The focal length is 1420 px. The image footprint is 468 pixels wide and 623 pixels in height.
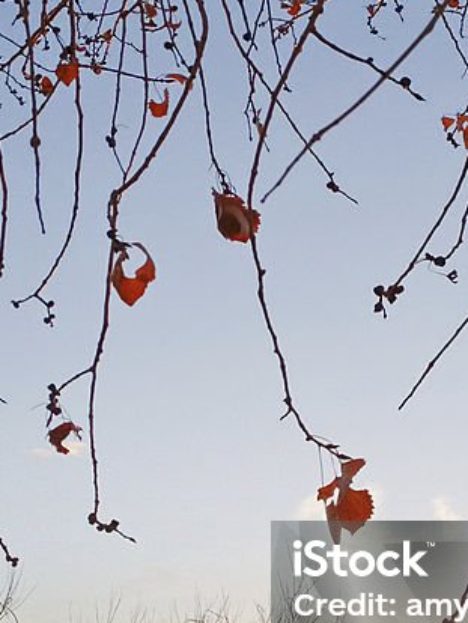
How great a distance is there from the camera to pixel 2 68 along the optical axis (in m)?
1.48

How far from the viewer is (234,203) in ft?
3.94

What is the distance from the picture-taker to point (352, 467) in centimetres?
124

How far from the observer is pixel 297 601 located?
35.7 feet

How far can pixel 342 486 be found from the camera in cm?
126

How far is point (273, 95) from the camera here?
110 cm
